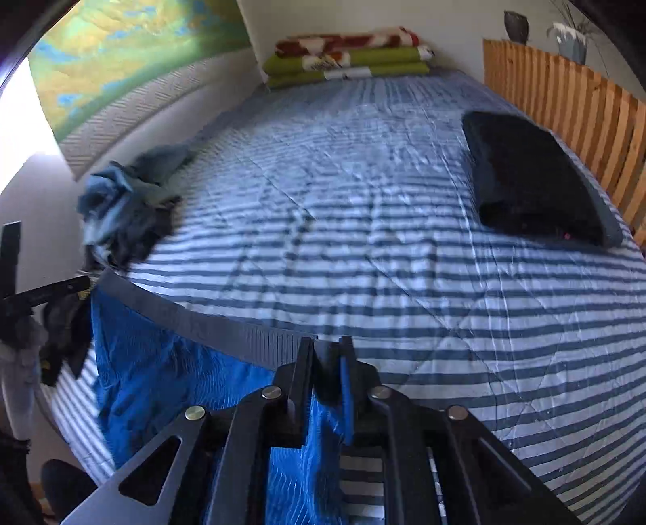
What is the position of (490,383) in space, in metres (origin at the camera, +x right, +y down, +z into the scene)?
(0.141, 0.087, 0.165)

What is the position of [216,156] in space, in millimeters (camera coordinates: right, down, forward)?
(-293, -336, 574)

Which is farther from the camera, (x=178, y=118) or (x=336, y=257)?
(x=178, y=118)

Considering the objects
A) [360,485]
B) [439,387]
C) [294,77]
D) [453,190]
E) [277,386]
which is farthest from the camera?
[294,77]

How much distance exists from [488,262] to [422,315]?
10.1 cm

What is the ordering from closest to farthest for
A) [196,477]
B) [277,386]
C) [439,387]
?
1. [196,477]
2. [277,386]
3. [439,387]

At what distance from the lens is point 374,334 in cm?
21.8

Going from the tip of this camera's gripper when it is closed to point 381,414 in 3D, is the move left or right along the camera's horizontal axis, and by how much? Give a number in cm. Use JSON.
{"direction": "right", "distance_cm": 1.7}

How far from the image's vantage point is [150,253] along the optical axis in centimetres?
39.1

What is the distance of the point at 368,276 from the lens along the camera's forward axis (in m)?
0.253

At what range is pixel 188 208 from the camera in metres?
0.439

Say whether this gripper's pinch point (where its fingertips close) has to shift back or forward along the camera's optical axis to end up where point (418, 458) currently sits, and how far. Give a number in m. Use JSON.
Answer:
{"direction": "back", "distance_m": 0.081}

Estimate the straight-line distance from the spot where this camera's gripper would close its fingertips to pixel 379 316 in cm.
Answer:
10.9

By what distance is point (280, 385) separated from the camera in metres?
0.086

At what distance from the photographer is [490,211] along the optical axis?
210 mm

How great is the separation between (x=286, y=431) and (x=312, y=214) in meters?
0.296

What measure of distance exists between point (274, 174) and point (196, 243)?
0.185 m

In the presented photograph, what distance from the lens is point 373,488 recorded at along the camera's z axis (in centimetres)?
14.1

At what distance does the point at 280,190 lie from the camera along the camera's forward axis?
0.382 metres

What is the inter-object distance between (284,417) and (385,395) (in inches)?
1.31

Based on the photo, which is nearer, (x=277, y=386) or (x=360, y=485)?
(x=277, y=386)

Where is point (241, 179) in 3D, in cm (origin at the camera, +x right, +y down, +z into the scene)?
(-16.3, -20.0, 44.8)

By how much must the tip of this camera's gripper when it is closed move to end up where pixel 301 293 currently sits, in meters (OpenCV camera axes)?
(-0.025, -0.023, 0.132)

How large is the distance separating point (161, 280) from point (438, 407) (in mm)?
403

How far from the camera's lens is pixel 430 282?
23.2 cm

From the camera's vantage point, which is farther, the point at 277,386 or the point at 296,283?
the point at 296,283

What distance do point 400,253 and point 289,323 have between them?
0.452 ft
